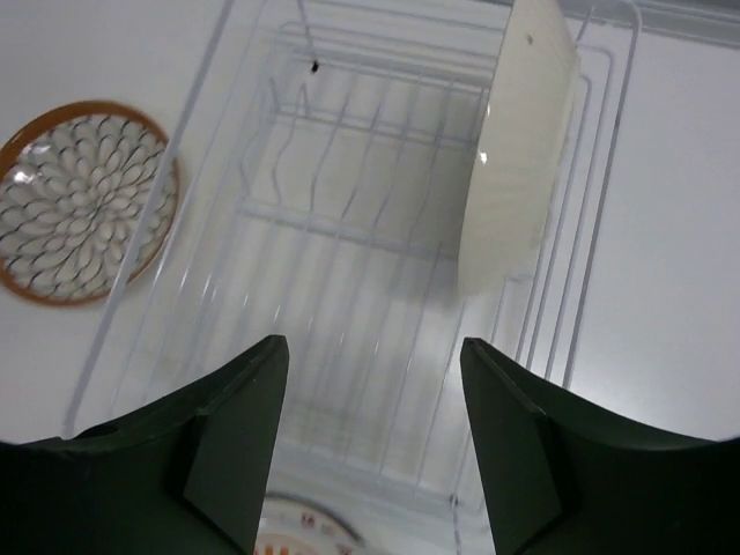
camera proximity the surface at (228, 119) vs the surface at (644, 417) - the surface at (644, 417)
depth of the rack located at (347, 220) - 42.2 centimeters
the surface at (468, 309) distance from the rack located at (347, 220) - 13.7 centimeters
range to the surface at (722, 81) - 41.5 centimeters
